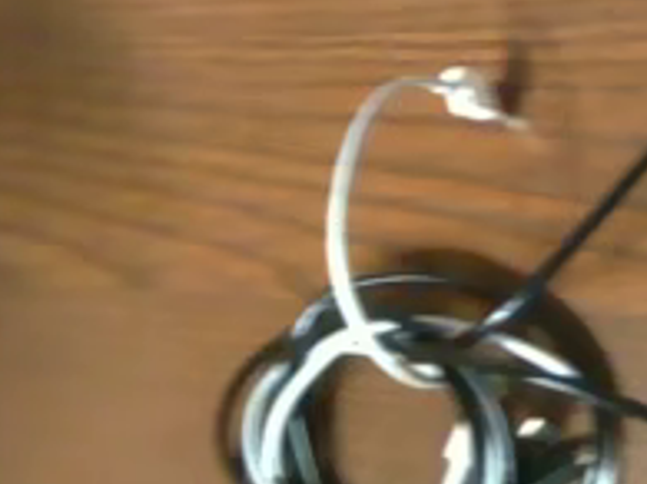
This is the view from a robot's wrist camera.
Assess if the whole coil at pixel 423,462 is at a larger distance from the camera than the surface at 41,187.

no

For the surface at 34,316 and the surface at 369,339, whose distance to the camera is larger?

In terms of distance to the camera, between the surface at 34,316 and the surface at 369,339 the larger belongs to the surface at 34,316.

Check: the surface at 91,124 nearer than 0.2 meters to camera?

no

Work out how far the surface at 638,41 is from the camera's viewpoint. Roughly is fine.

The estimated depth of the surface at 638,41 from the camera is 0.31 meters.

Please compute the straight-line distance between the surface at 41,187 and the whole coil at pixel 423,462. Roughly is fine.

In the real scene, the surface at 41,187 and the whole coil at pixel 423,462 are separated by 0.22 meters, point to point.

How far back from the lens is the surface at 330,91? Roughly is fine.

The camera sees the surface at 330,91 at a depth of 0.39 meters.

i need the depth for the surface at 41,449
Roughly is fine.

In camera coordinates, the surface at 41,449 has a depth of 0.46 meters.

